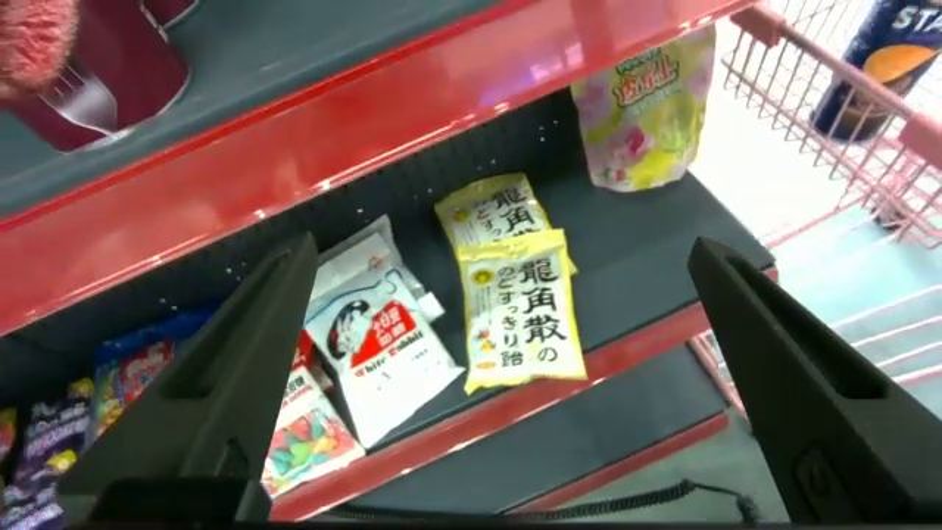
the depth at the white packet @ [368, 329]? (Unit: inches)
That's 22.4 in.

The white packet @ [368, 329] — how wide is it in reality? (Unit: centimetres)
It measures about 12.1 cm.

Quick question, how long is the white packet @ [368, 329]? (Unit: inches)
6.9 in end to end.

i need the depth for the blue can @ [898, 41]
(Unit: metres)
0.428 m, roughly.

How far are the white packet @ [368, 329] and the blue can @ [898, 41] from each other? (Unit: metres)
The distance is about 0.579 m.

